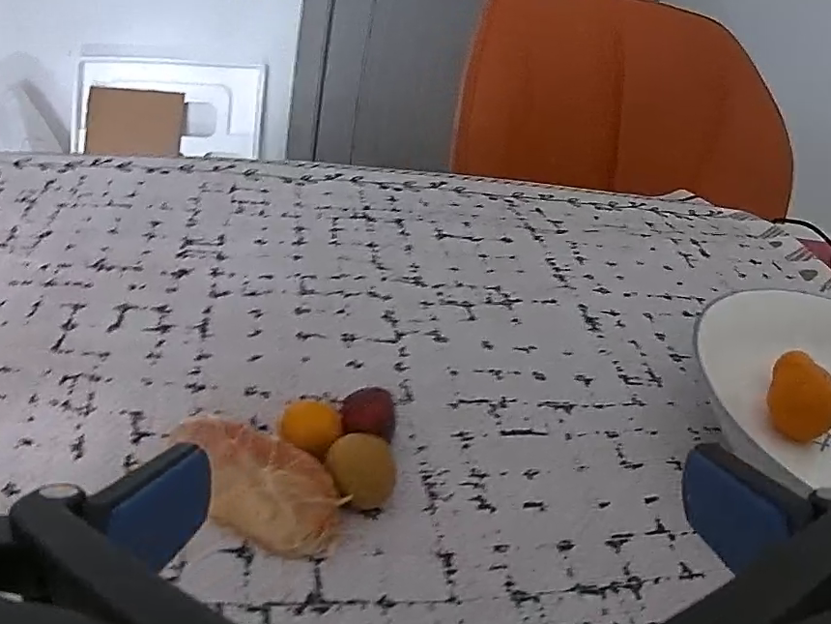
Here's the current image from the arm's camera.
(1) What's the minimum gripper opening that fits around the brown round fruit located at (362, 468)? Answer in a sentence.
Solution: Width-wise, the brown round fruit located at (362, 468) comes in at 2.2 centimetres.
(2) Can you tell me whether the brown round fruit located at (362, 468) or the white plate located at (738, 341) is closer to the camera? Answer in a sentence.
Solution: When the brown round fruit located at (362, 468) and the white plate located at (738, 341) are compared by distance to the camera, the closer is the brown round fruit.
